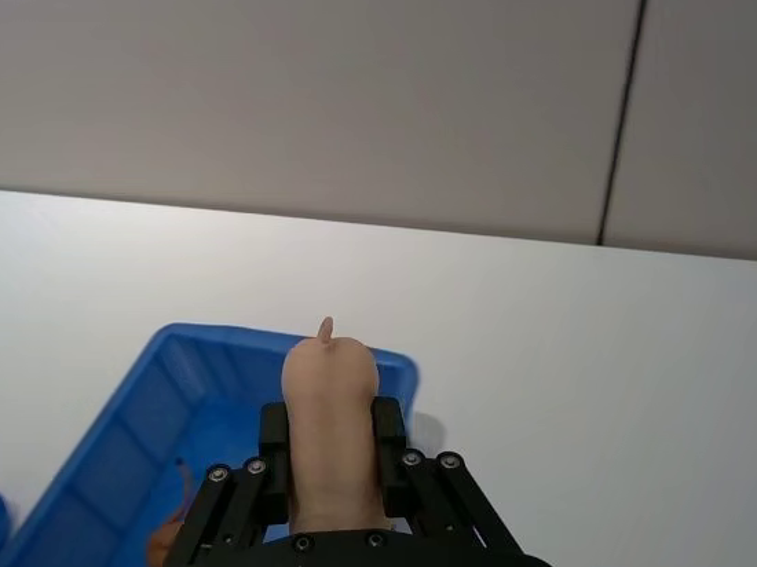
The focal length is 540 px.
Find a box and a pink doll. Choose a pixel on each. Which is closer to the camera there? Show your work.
Box: at (208, 364), depth ≈ 36.7 cm
Pink doll: at (329, 420), depth ≈ 15.4 cm
Depths: 15.4 < 36.7
Closer to the camera: pink doll
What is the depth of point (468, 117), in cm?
41.5
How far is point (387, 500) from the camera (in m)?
0.144
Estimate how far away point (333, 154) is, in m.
0.491
